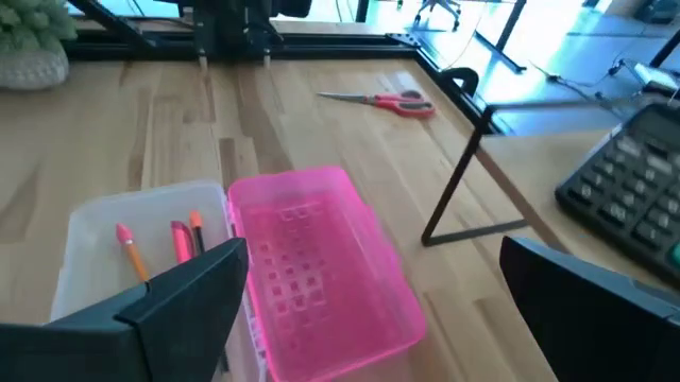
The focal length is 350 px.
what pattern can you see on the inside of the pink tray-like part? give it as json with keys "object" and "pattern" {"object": "pink tray-like part", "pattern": "grid of small squares"}
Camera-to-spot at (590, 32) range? About 373.5 centimeters.
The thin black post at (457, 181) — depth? About 31.4 centimeters.
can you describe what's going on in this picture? a gripper is held over a wooden table with an open pencil box on it, which has a clear half holding a few pencils or pens and an empty pink half. a pair of scissors with red handles lies further back, and a dark calculator sits on a raised wooden surface to the right. there's a plant in a pale pot at the top left, and an office chair's base is visible on the floor in the background.
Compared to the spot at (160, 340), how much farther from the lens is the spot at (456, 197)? About 38.7 centimeters.
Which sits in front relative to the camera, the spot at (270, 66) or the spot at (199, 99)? The spot at (199, 99).
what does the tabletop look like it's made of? it looks like it's made of wood.
